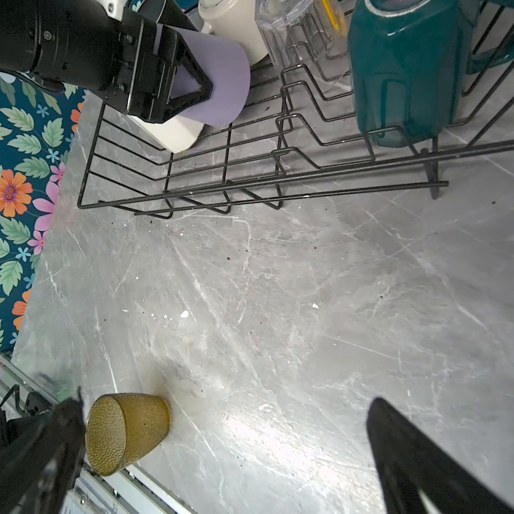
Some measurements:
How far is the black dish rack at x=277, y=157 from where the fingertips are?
About 11.6 inches
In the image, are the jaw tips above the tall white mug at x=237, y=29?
No
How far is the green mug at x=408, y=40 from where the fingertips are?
About 8.7 inches
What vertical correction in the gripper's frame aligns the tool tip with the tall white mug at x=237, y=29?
6.0 inches up
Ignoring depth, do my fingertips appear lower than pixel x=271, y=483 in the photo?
No
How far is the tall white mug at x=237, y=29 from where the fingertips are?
About 15.3 inches
